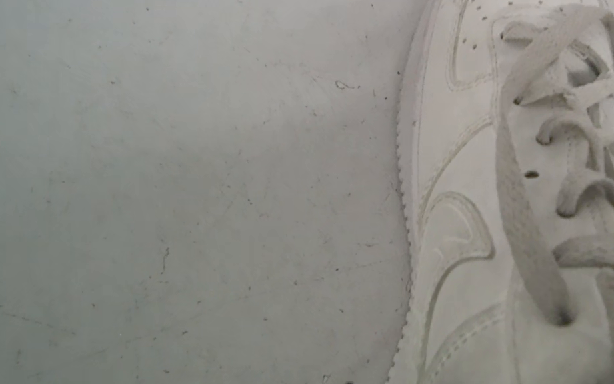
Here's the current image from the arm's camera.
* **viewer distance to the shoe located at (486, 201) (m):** 0.106
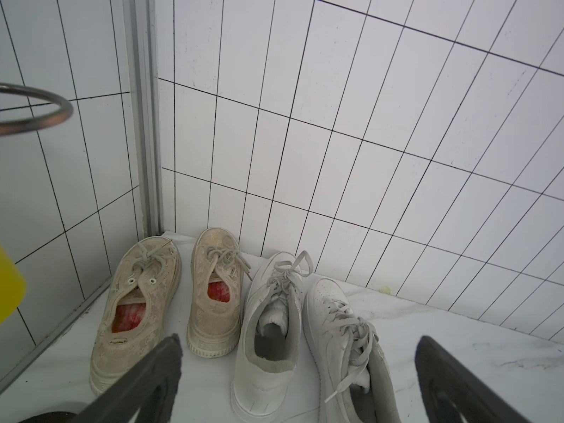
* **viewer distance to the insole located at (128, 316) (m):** 0.298
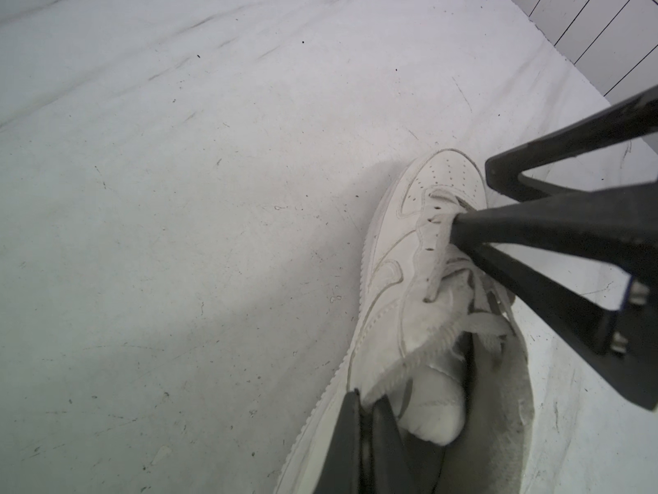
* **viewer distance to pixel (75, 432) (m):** 0.155
